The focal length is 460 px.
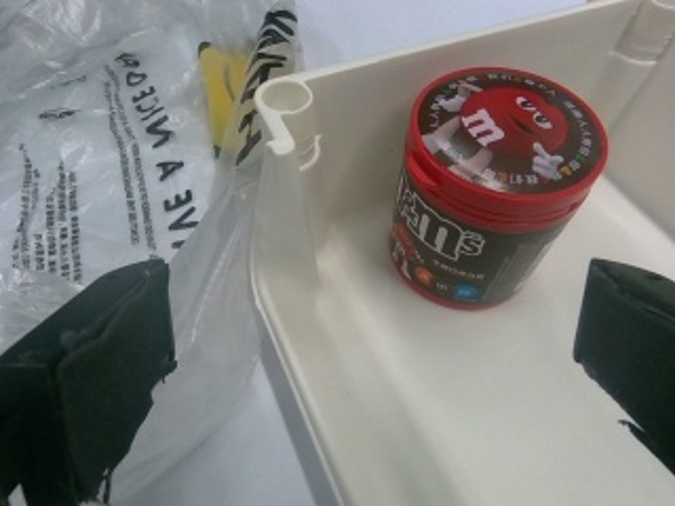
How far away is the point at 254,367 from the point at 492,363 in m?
0.094

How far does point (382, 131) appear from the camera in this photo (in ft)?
0.615

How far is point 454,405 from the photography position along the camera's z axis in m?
0.173

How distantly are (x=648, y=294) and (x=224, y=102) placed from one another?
0.224 metres

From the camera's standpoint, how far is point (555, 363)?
18.4 centimetres

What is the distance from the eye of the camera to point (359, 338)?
0.612ft

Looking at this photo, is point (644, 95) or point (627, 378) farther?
point (644, 95)

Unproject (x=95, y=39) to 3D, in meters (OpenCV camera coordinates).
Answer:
(-0.147, -0.130, 0.276)

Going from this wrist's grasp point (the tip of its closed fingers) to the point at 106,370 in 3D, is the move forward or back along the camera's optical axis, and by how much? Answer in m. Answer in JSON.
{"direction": "back", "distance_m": 0.051}

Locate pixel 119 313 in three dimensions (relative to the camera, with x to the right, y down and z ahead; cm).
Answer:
(-3.1, 0.9, 6.5)

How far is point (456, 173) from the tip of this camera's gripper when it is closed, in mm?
50

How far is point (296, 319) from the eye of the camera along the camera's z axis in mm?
180

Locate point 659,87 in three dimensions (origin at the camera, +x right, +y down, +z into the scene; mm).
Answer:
(148, -76, 210)

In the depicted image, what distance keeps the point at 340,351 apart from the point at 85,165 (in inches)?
6.50

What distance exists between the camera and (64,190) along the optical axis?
0.741 feet

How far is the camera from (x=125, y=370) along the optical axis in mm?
67

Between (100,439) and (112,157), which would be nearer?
(100,439)

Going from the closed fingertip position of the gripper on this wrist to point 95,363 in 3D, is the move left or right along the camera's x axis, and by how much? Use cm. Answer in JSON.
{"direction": "left", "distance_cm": 3.9}

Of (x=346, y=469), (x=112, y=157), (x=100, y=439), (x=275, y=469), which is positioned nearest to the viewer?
(x=100, y=439)

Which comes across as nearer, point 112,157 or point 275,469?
point 275,469

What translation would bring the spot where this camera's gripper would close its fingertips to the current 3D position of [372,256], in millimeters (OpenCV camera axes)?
(8, -5, 96)

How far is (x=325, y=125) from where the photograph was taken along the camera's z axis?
172mm

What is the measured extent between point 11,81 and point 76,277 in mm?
121

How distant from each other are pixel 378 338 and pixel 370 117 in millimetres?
88

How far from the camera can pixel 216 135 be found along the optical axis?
24.1 centimetres

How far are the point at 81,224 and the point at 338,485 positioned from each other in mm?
168

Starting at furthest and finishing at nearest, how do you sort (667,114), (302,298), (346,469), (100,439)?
(667,114) → (302,298) → (346,469) → (100,439)
